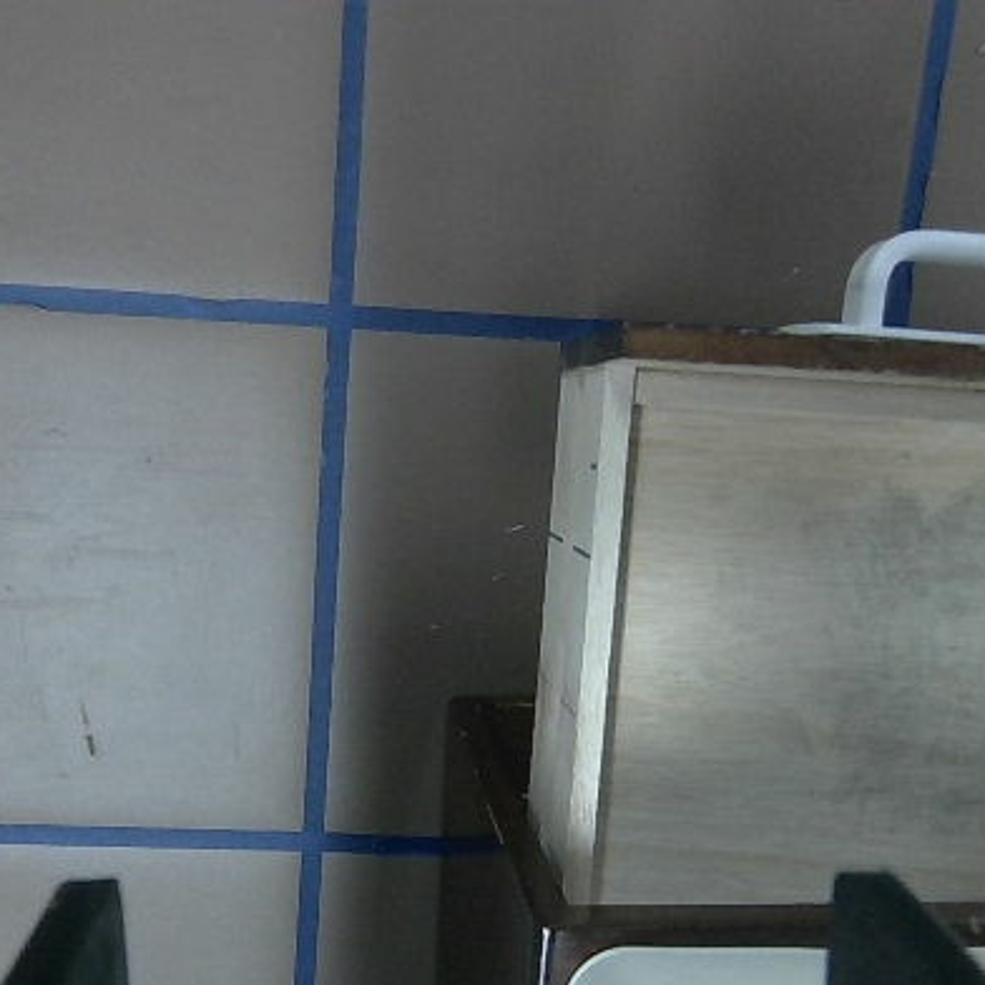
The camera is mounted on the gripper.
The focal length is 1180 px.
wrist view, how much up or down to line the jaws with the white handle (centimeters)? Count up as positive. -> 10.1
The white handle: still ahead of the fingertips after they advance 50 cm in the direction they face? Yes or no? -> no
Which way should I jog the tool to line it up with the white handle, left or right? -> right
